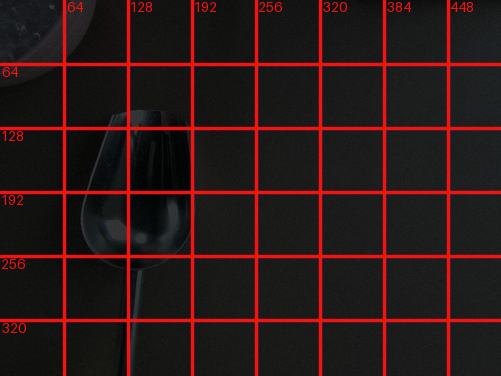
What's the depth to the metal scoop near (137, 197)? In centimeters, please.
The depth is 33.4 cm.
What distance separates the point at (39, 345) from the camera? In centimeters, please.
Around 35.8 cm.
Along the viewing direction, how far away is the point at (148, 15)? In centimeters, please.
Its depth is about 35.3 cm.
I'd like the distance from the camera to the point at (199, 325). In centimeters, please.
Estimated at 35.8 cm.
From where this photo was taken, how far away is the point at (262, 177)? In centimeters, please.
About 35.6 cm from the camera.
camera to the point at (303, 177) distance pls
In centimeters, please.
The point at (303, 177) sits about 35.6 cm away.
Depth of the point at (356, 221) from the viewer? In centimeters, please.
Its depth is about 35.7 cm.
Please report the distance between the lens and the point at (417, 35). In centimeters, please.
35.3 cm from the camera.
